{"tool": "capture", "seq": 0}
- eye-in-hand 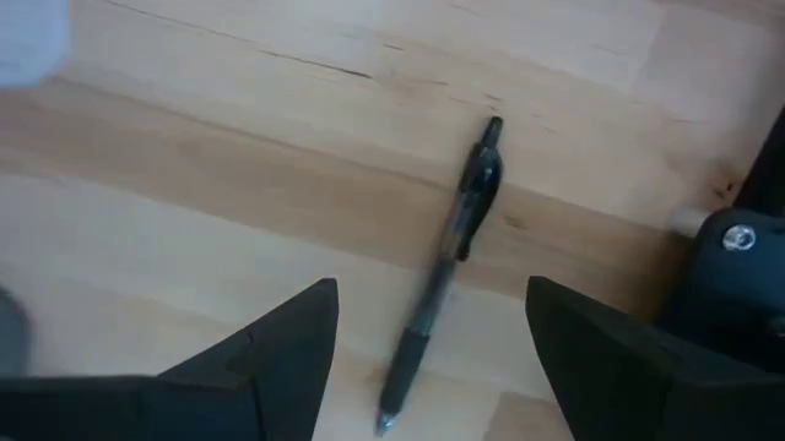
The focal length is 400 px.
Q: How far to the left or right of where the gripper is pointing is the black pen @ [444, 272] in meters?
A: 0.009 m right
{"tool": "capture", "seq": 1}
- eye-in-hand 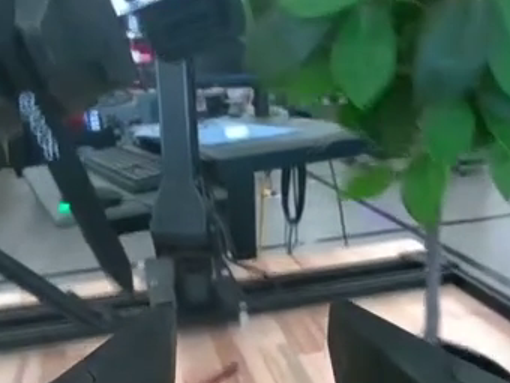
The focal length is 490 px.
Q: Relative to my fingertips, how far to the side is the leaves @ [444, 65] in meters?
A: 0.083 m right
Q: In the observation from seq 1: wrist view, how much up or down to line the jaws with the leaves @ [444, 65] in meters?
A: 0.051 m up
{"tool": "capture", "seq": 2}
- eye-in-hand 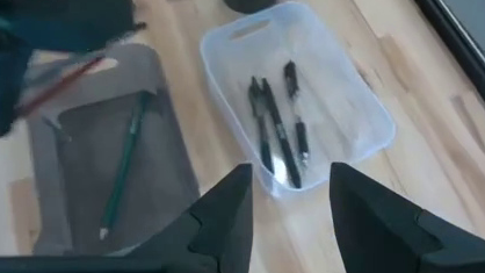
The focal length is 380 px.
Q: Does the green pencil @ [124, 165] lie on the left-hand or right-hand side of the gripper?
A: left
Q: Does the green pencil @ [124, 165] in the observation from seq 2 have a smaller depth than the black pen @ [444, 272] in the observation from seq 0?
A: nope
